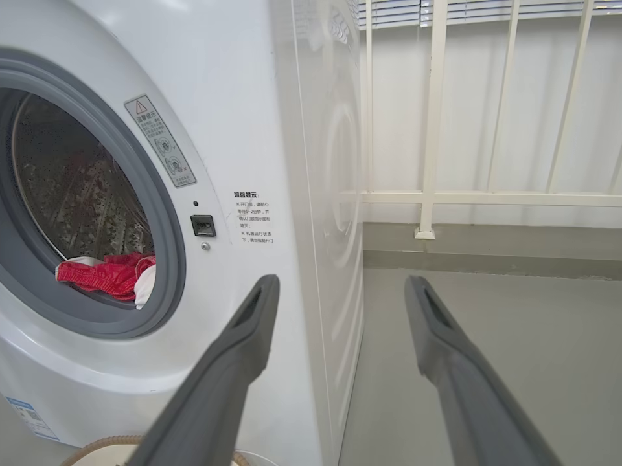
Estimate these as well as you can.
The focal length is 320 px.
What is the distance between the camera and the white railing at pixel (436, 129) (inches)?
Approximately 35 in.
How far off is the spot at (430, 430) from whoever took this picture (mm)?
About 536 mm from the camera.
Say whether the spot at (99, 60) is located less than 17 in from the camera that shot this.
Yes.
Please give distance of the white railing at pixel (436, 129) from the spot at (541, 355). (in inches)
Around 25 in, point to point.
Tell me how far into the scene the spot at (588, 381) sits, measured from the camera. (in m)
Roughly 0.58 m.
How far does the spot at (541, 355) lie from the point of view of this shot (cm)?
Approximately 66 cm.
